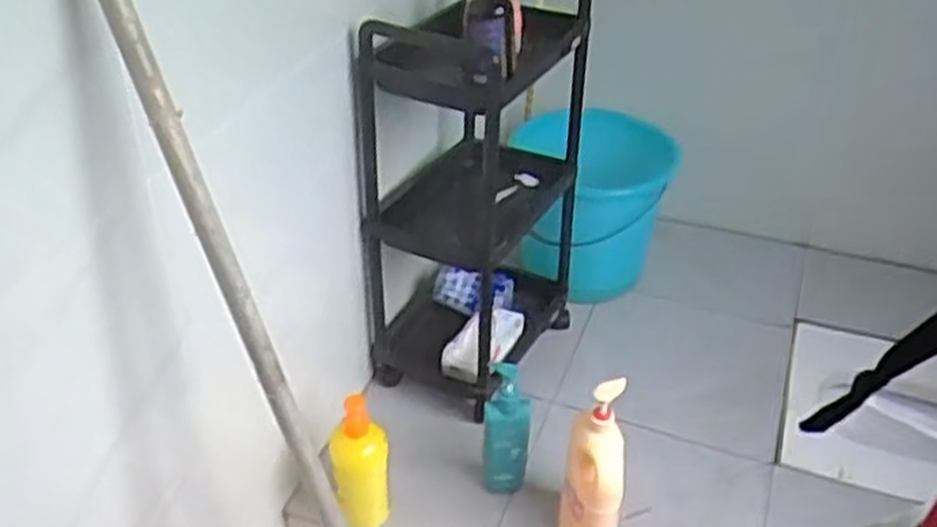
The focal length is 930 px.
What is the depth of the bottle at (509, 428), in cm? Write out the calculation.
Edges: (510, 363), (503, 493)
Real span ≈ 19.1 cm
Span in the image = √((510 − 503)² + (493 − 363)²) = 130 px
Distance from the camera = focal length × real span / span in the image = 930 × 19.1 / 130 = 136.6 cm
